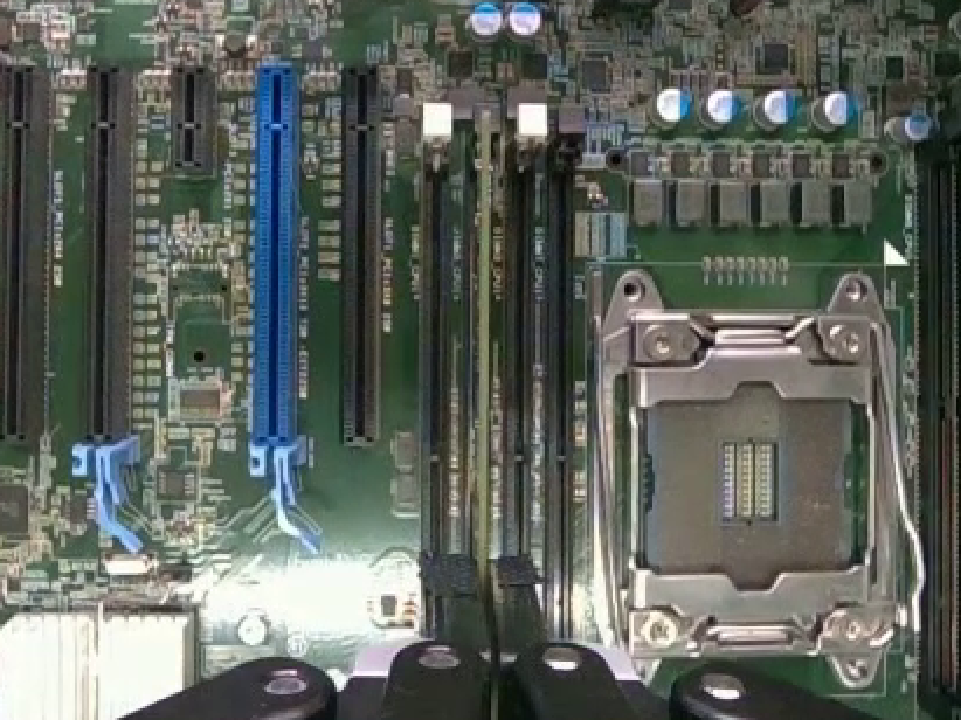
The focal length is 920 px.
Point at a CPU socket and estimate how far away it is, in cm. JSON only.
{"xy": [761, 536], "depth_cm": 22.4}
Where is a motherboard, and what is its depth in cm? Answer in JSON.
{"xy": [335, 288], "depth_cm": 22.6}
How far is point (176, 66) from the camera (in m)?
0.220
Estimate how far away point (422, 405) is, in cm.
22.5
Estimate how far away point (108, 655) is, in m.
0.216
